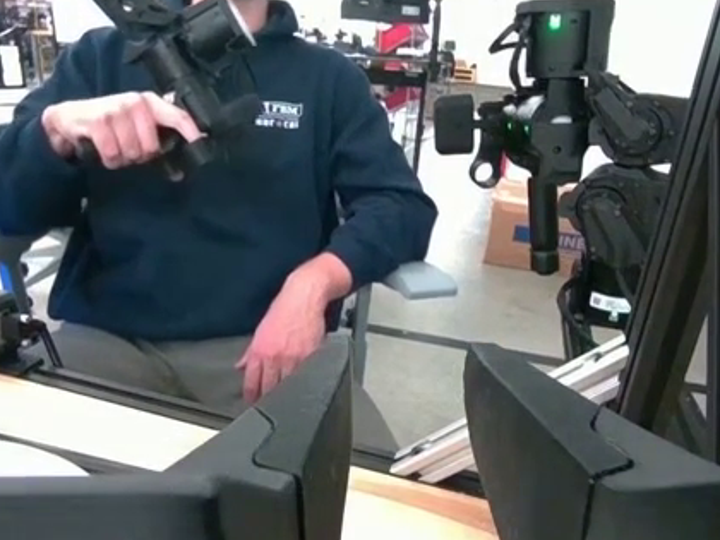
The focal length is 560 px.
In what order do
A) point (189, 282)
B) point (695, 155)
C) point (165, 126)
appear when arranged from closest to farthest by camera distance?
1. point (695, 155)
2. point (165, 126)
3. point (189, 282)

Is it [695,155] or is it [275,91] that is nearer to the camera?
[695,155]

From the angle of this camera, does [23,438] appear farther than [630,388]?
Yes

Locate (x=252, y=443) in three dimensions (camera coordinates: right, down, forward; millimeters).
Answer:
(-13, 20, 65)

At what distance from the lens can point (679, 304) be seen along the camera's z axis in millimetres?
245

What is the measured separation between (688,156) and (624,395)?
117 millimetres

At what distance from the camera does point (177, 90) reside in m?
0.43

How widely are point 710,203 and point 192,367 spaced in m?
0.55

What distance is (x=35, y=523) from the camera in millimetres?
35

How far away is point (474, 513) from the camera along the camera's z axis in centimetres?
33.3

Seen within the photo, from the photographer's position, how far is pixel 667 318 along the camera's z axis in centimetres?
25.1

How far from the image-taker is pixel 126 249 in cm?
63.2

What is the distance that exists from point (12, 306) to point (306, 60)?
1.399 ft

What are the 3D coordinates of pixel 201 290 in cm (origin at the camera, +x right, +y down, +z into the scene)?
(-18.3, 2.4, 64.1)

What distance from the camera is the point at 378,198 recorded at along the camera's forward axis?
663mm

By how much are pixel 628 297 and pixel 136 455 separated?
1.369 feet

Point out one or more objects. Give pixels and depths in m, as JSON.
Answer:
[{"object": "seated person", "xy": [220, 175], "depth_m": 0.633}]

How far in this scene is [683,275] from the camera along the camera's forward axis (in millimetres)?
240
